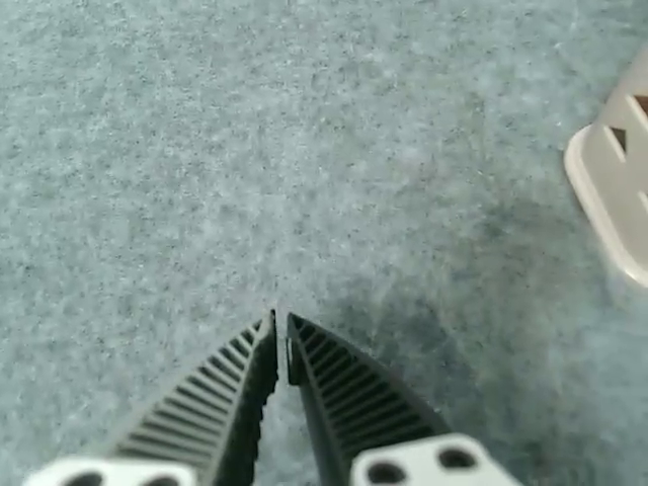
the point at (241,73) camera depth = 8.2 in
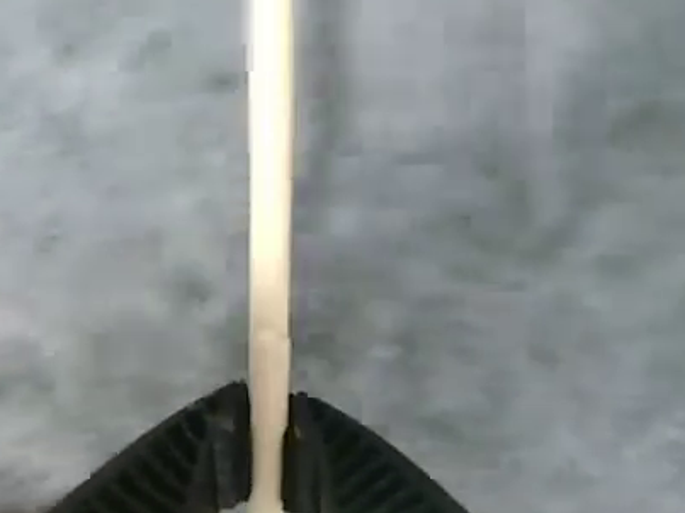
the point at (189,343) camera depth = 5.0 in
